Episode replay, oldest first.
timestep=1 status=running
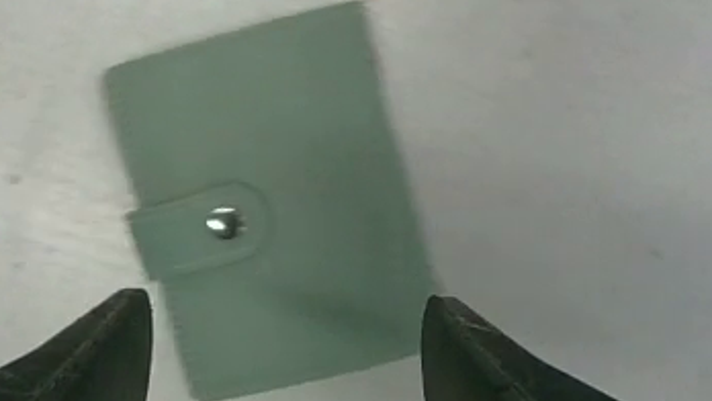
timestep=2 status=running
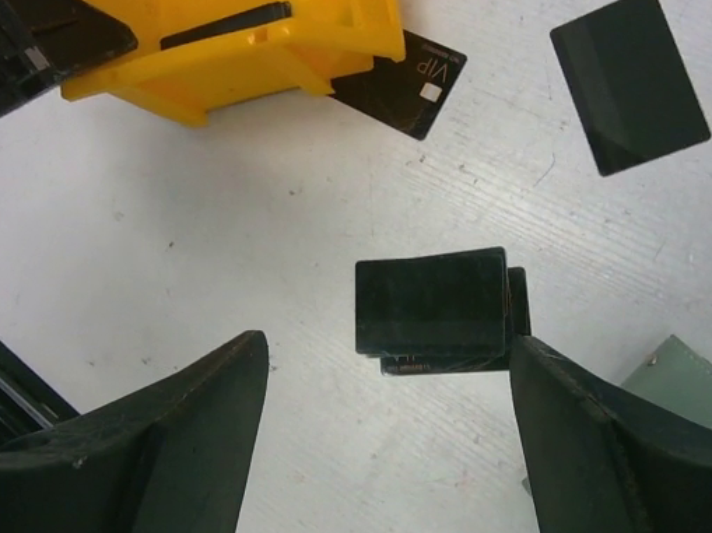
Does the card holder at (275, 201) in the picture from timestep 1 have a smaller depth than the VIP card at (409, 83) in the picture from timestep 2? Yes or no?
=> yes
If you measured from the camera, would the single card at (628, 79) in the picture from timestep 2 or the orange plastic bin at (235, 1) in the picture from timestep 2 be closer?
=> single card
